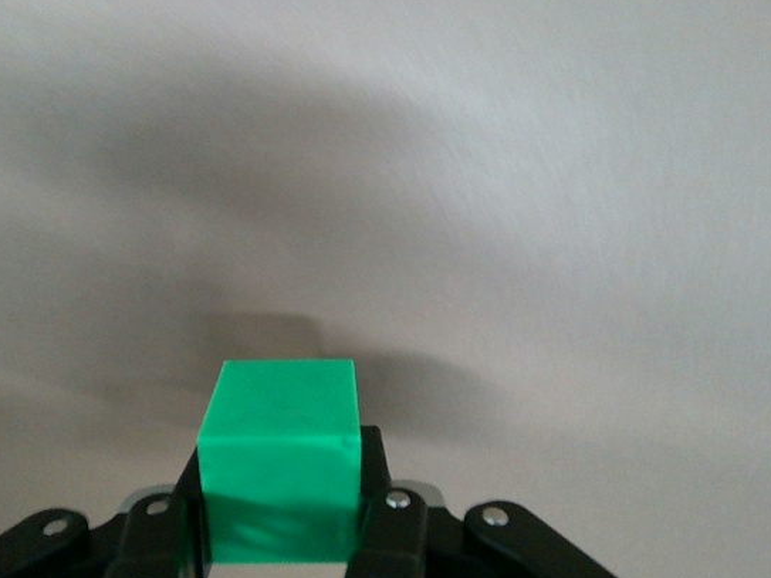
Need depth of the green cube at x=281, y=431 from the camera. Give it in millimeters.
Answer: Close to 122 mm.
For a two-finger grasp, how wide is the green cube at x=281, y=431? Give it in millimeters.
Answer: Looks like 35 mm.
